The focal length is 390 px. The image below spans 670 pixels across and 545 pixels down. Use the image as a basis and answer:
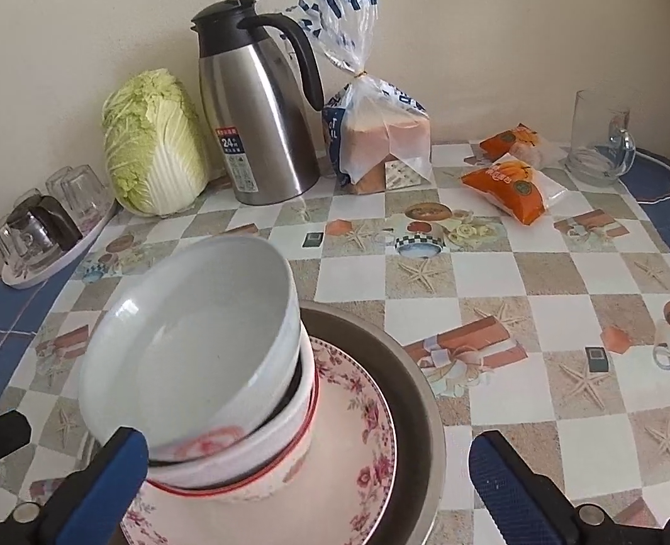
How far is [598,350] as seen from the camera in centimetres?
26.5

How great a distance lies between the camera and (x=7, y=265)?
0.545 metres

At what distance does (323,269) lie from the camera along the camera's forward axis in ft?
1.280

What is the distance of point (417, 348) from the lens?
301mm

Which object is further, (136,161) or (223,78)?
(136,161)

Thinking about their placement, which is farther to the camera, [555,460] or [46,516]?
[555,460]

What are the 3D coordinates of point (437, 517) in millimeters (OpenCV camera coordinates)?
(68, 151, 201)

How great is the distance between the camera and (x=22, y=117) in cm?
55.1

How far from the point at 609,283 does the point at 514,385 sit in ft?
0.539

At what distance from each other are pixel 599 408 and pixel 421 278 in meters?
0.198

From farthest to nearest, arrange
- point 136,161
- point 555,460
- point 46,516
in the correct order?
point 136,161 → point 555,460 → point 46,516

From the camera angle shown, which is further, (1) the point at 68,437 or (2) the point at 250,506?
(1) the point at 68,437

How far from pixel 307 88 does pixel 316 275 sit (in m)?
0.215

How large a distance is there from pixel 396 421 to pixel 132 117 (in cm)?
45.3

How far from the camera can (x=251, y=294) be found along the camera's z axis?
0.583ft

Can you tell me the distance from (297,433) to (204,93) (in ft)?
1.415

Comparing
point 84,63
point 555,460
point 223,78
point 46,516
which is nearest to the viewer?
point 46,516

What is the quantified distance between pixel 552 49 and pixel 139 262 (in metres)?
0.665

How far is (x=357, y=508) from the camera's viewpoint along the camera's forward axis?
0.181 m

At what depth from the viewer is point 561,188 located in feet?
1.280

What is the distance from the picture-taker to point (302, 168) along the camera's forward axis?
1.647 feet

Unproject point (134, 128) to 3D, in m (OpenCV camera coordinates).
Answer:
(-0.246, -0.190, 0.417)

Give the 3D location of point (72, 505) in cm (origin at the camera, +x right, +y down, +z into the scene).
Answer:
(-5.6, 4.8, 5.7)
